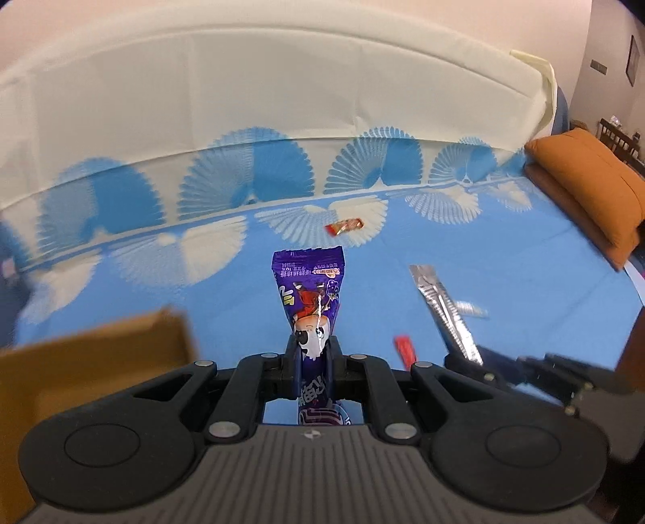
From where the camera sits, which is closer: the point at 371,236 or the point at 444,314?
the point at 444,314

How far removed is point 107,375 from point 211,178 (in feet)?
1.23

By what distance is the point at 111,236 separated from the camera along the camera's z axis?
470 millimetres

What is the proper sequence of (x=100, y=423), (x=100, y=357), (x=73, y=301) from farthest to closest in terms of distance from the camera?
1. (x=73, y=301)
2. (x=100, y=357)
3. (x=100, y=423)

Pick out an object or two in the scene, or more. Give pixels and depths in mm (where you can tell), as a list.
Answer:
- purple snack packet (311,290): 139 mm
- orange cushion (589,186)
- red wrapper (405,349): 410 mm
- small red-gold candy (345,226): 579 mm
- brown cardboard box (93,363): 275 mm

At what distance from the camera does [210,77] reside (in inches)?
15.83

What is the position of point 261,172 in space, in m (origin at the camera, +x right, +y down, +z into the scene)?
(-0.100, -0.184, 0.541)

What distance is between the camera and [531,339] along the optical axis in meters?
0.42

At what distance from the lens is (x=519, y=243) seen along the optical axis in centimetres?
59.8

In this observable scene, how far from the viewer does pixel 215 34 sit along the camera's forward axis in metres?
0.36

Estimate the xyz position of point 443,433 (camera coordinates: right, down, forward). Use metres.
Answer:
(0.029, 0.036, 0.055)

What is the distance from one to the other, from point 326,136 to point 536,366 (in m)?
0.53

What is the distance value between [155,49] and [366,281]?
532 mm

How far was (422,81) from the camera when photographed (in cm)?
54.6

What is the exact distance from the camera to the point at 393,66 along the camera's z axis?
507mm

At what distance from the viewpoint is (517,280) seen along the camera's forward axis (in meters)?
0.52

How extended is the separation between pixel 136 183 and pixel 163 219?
0.289 feet

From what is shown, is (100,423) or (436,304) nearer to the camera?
(100,423)
